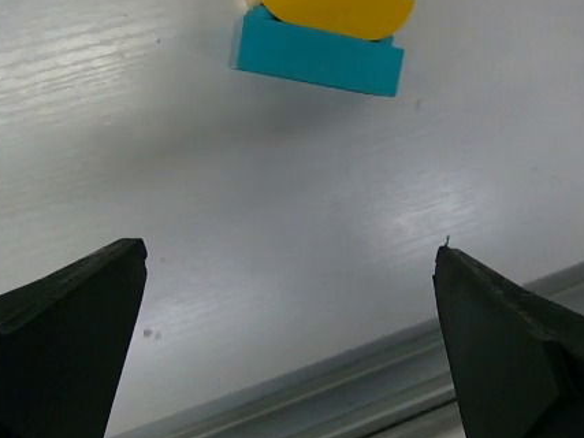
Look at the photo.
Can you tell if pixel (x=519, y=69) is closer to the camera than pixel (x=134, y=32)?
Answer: No
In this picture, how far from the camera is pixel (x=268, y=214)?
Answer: 244 mm
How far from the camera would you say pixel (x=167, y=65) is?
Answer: 218 mm
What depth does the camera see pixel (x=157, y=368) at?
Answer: 254 mm
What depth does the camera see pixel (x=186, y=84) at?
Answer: 221 mm
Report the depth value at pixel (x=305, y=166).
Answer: 241 mm
